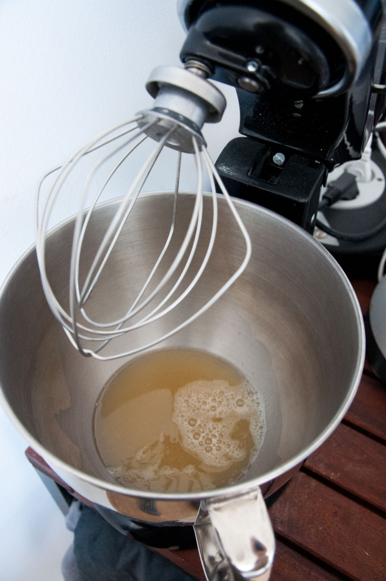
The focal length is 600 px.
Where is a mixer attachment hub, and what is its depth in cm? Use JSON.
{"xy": [181, 105], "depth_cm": 26.5}
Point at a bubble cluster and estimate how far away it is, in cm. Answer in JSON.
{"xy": [217, 421], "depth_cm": 39.1}
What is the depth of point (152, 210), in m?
0.38
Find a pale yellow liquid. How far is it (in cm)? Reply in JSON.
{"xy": [178, 423], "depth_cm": 39.2}
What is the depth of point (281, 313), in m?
0.39
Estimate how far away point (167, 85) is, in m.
0.27
